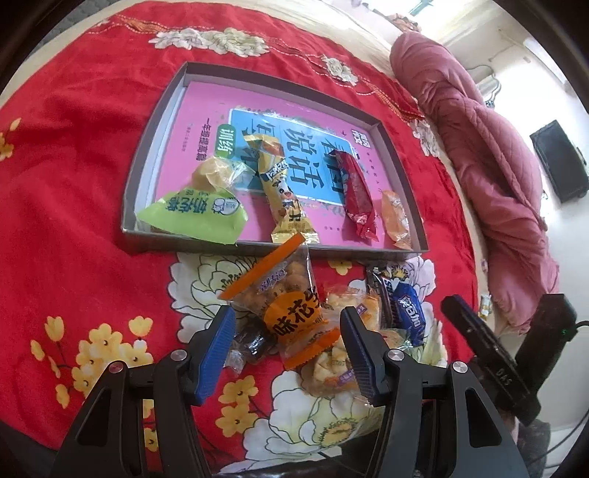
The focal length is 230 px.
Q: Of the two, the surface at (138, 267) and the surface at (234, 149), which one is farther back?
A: The surface at (234, 149) is the more distant one.
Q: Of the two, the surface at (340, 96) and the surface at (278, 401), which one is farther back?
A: The surface at (340, 96) is the more distant one.
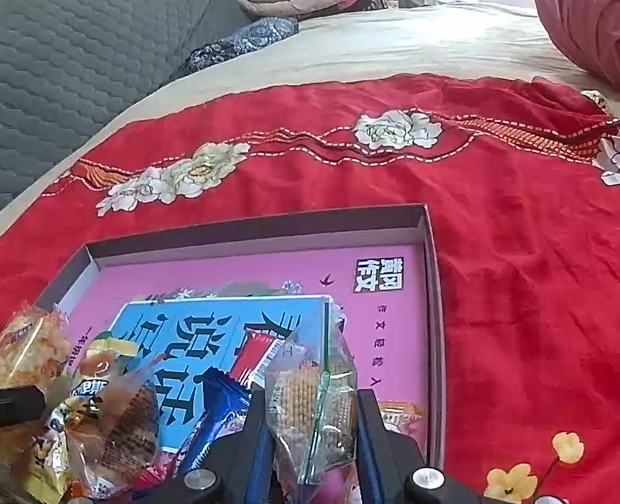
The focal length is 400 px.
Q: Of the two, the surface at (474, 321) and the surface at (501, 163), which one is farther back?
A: The surface at (501, 163) is the more distant one.
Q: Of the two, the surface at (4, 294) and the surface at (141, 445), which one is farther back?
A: The surface at (4, 294) is the more distant one.
